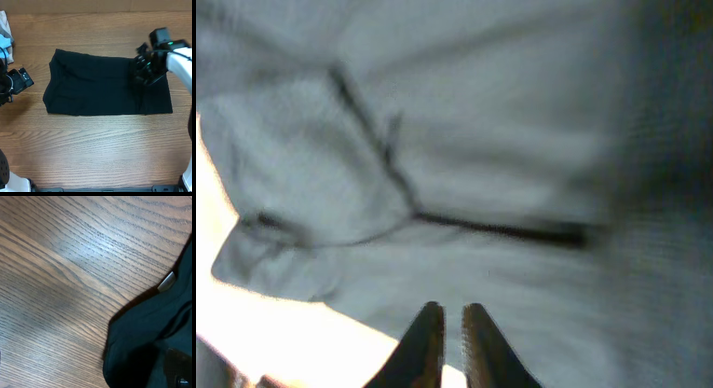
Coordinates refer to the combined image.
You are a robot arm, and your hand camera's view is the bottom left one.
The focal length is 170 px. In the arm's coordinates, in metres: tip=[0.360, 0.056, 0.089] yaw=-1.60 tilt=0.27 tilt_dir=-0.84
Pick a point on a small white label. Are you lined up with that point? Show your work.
Small white label: at (167, 281)
Spot straight below the gripper: (65, 299)
Gap right in the picture: about 0.121 m
Gap up in the picture: about 0.017 m
Picture right, in the arm's axes = (cos(yaw), sin(yaw)) = (cos(-1.60), sin(-1.60)) = (-0.029, -1.000)
Picture up, in the arm's axes = (-sin(yaw), cos(yaw)) = (1.000, -0.029)
Move = gap right * picture right + gap up * picture up = 0.121 * (-0.029, -1.000) + 0.017 * (1.000, -0.029) = (0.013, -0.121) m
New position = tip + move = (0.360, 0.056) + (0.013, -0.121) = (0.373, -0.065) m
Length of the move = sqrt(0.013^2 + (-0.121)^2) = 0.122 m
Lined up (within 0.02 m)? 0.122 >= 0.02, so no
